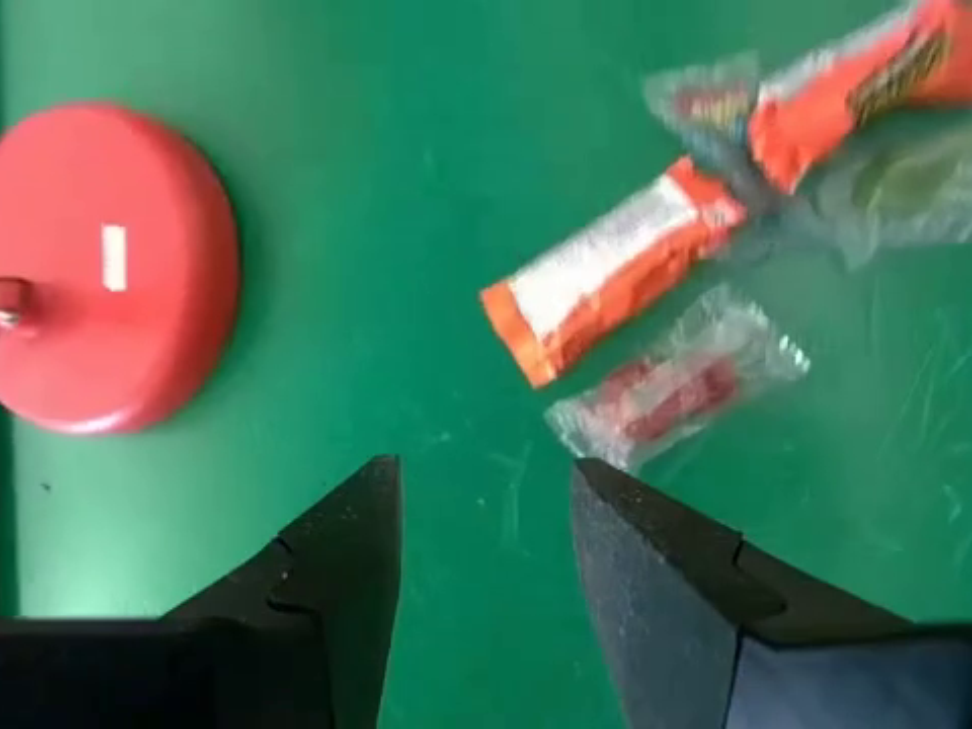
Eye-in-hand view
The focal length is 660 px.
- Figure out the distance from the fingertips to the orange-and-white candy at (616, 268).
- 127 mm
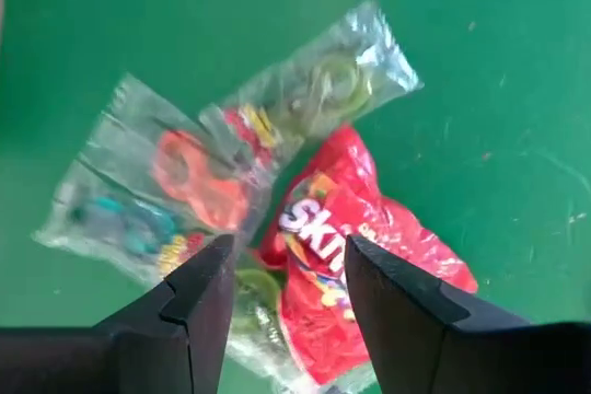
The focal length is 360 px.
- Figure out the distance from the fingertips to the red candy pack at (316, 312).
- 28 mm
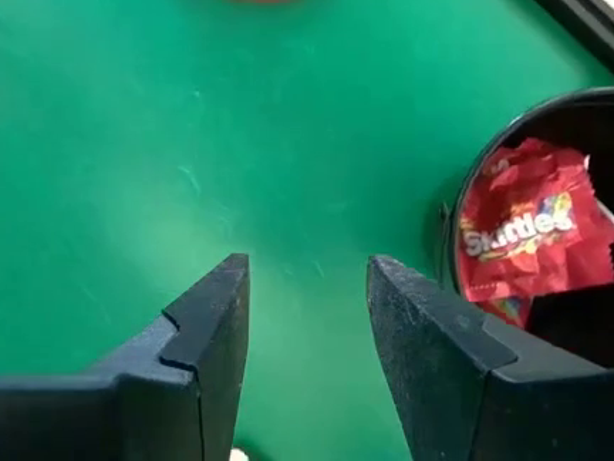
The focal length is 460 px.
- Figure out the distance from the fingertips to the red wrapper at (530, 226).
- 189 mm
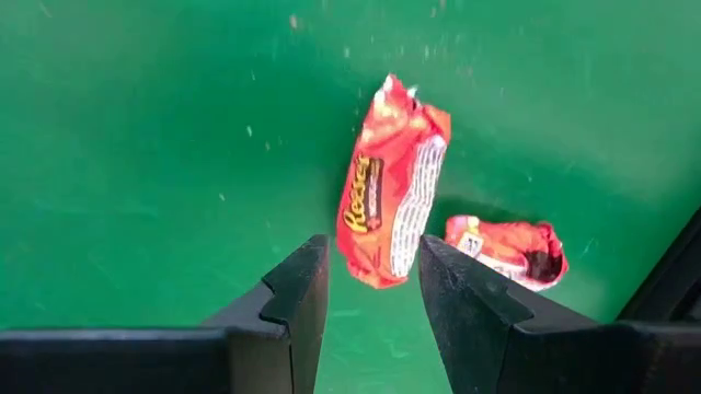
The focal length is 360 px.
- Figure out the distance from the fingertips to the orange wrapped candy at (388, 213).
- 27 mm
